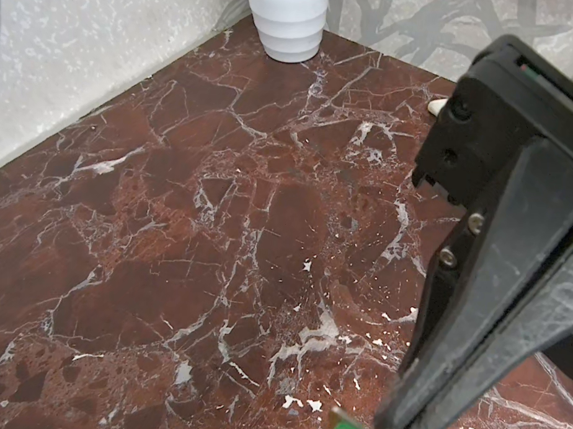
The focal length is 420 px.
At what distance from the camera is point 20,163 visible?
58.2 centimetres

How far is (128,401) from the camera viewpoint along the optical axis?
0.37 metres

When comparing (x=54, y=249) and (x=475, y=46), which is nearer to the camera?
(x=54, y=249)

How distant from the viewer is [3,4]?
0.57m

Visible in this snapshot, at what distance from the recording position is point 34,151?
1.959 ft

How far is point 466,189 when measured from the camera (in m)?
0.14

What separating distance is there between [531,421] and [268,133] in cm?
45.0

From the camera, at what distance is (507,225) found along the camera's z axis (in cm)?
9.9

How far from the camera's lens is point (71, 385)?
0.39 metres

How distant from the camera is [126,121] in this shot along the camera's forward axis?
2.055ft

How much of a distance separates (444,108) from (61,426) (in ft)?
1.28

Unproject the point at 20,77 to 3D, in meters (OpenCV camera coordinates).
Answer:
(-0.333, -0.160, 0.610)

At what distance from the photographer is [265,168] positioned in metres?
0.55

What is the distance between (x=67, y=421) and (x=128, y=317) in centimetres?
9.7

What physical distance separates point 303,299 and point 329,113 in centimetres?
29.4

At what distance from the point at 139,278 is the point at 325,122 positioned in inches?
12.39

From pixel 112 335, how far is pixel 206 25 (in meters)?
0.56

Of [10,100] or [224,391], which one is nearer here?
[224,391]

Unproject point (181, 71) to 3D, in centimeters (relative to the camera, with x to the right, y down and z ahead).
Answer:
(-15.5, -20.2, 70.2)

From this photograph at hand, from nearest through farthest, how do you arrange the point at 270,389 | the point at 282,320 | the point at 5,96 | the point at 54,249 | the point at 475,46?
the point at 270,389 → the point at 282,320 → the point at 54,249 → the point at 5,96 → the point at 475,46

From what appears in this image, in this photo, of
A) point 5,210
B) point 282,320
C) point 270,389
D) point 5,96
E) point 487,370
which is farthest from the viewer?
point 5,96

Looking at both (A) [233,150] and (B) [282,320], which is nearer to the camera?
(B) [282,320]

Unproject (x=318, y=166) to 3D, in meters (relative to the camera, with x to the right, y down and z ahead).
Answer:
(0.045, -0.056, 0.549)
